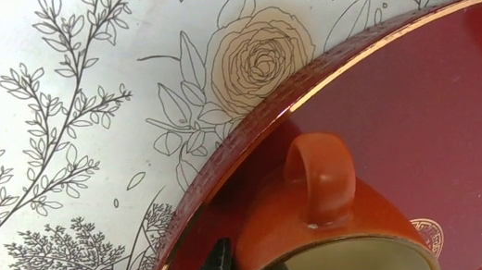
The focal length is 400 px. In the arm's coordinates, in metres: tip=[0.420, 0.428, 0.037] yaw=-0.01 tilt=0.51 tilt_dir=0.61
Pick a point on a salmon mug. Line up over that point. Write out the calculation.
Salmon mug: at (329, 238)
Going straight down, the gripper lands at: (229, 222)
Gap right in the picture ≈ 0.008 m
Gap up in the picture ≈ 0.031 m (as if seen from straight overhead; perspective puts the point's pixel below the landing spot)
Picture right, in the arm's axes = (cos(yaw), sin(yaw)) = (cos(-0.01), sin(-0.01)) = (1.000, -0.010)
Picture up, in the arm's axes = (-sin(yaw), cos(yaw)) = (0.010, 1.000)
Move = gap right · picture right + gap up · picture up = 0.008 · (1.000, -0.010) + 0.031 · (0.010, 1.000) = (0.008, 0.031) m
New position = tip + move = (0.420, 0.428) + (0.008, 0.031) = (0.428, 0.459) m
Distance to move = √(0.008² + 0.031²) = 0.032 m
Lined up to begin with (within 0.02 m)? 0.032 ≥ 0.02, so no
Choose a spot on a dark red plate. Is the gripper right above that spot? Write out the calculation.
Dark red plate: at (474, 96)
Going straight down, the gripper lands at: (229, 222)
Gap right in the picture ≈ 0.121 m
Gap up in the picture ≈ 0.034 m
Picture right, in the arm's axes = (cos(yaw), sin(yaw)) = (cos(-0.01), sin(-0.01)) = (1.000, -0.010)
Picture up, in the arm's axes = (-sin(yaw), cos(yaw)) = (0.010, 1.000)
Move = gap right · picture right + gap up · picture up = 0.121 · (1.000, -0.010) + 0.034 · (0.010, 1.000) = (0.121, 0.033) m
New position = tip + move = (0.420, 0.428) + (0.121, 0.033) = (0.541, 0.461) m
Distance to move = √(0.121² + 0.033²) = 0.125 m
Lined up (within 0.02 m)? 0.125 ≥ 0.02, so no
